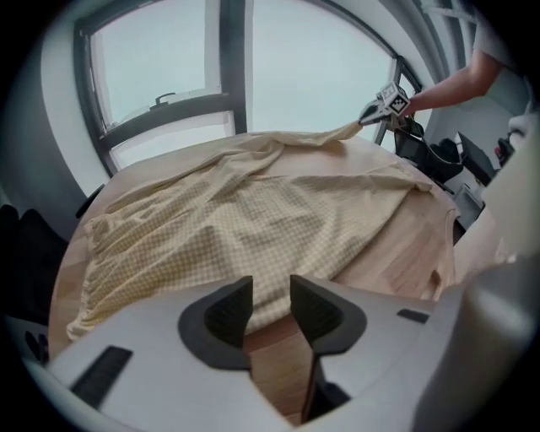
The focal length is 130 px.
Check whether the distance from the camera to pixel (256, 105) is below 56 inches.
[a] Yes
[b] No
a
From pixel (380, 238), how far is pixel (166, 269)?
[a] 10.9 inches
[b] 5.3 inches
a
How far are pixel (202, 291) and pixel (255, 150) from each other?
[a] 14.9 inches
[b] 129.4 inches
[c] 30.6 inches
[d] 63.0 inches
a
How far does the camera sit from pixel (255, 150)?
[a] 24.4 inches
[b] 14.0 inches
b
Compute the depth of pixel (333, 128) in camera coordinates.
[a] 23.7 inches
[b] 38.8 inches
b
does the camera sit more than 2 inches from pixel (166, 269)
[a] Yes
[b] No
a
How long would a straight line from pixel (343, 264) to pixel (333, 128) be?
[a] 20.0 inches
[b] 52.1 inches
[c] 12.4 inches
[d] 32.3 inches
b
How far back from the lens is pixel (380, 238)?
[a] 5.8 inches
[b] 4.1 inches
a
